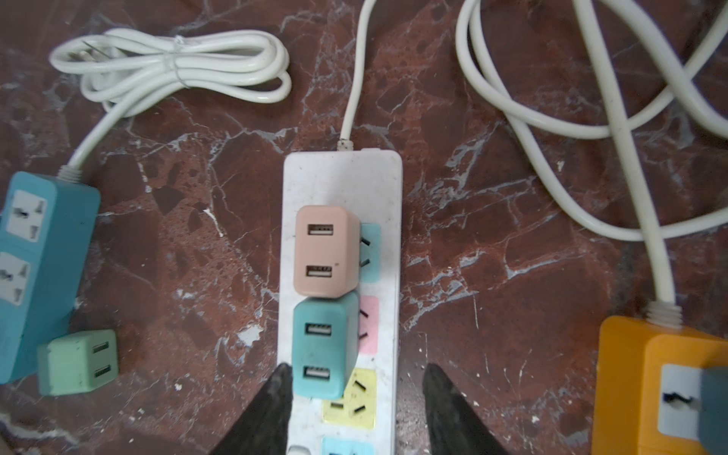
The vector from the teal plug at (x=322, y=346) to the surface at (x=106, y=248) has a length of 24.0 centimeters.
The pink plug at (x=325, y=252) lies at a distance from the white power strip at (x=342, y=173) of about 6.3 centimeters.
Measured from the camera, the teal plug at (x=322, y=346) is 11.6 centimeters away.
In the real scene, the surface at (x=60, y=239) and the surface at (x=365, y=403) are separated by 27.2 centimeters, point to point.
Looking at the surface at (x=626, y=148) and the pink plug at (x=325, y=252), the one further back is the surface at (x=626, y=148).
